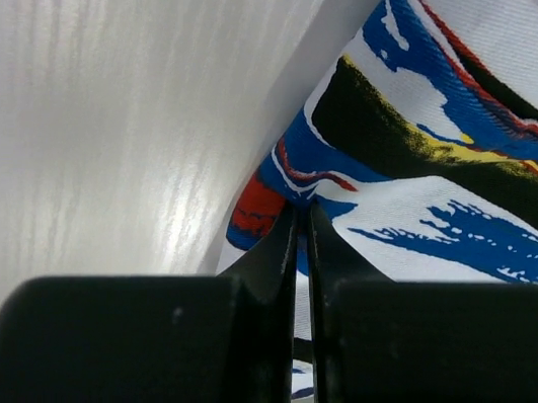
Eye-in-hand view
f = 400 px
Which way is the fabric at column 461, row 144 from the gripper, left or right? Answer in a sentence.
The lateral correction needed for the fabric at column 461, row 144 is to the right.
